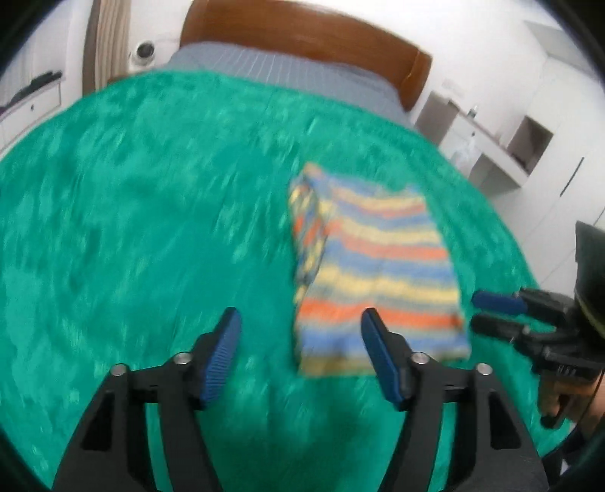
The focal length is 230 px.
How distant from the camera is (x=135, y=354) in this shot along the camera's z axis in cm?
12.1

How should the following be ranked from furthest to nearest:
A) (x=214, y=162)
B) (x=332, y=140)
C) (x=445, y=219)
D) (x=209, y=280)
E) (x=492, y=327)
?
1. (x=332, y=140)
2. (x=445, y=219)
3. (x=214, y=162)
4. (x=209, y=280)
5. (x=492, y=327)

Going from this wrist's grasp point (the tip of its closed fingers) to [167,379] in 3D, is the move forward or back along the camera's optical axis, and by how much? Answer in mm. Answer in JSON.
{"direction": "back", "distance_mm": 68}

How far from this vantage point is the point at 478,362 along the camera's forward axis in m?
0.18

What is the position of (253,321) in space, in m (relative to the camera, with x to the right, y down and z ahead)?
(-0.035, 0.053, 0.167)

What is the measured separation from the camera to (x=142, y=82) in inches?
21.08

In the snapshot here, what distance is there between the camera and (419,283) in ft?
0.75

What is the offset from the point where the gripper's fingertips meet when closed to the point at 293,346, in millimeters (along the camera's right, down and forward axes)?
(-4, 37, 33)

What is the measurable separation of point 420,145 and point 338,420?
0.88 m

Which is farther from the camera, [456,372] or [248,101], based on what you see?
[248,101]

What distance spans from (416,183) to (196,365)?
1.651 ft

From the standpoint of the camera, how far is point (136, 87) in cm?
48.4

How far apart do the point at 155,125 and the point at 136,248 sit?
296mm

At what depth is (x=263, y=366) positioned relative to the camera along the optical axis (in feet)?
0.48

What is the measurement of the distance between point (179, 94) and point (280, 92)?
0.35m

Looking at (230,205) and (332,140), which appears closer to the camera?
(230,205)

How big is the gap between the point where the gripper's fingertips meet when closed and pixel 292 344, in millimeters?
49

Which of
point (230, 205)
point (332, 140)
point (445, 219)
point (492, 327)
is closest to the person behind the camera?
point (492, 327)

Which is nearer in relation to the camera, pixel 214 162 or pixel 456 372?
pixel 456 372

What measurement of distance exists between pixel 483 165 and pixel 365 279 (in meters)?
2.70

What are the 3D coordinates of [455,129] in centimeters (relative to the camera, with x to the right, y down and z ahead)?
(111.3, -86.6, 121.6)

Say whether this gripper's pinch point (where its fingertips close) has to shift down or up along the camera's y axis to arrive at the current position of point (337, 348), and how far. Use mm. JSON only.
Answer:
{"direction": "down", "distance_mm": 39}

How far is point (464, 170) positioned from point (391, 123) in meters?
1.08

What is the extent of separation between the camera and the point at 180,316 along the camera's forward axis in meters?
0.15

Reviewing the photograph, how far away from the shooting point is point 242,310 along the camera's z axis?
6.69 inches

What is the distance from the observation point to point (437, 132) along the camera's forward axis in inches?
53.91

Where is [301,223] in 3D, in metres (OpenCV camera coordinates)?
(0.002, -0.028, 0.243)
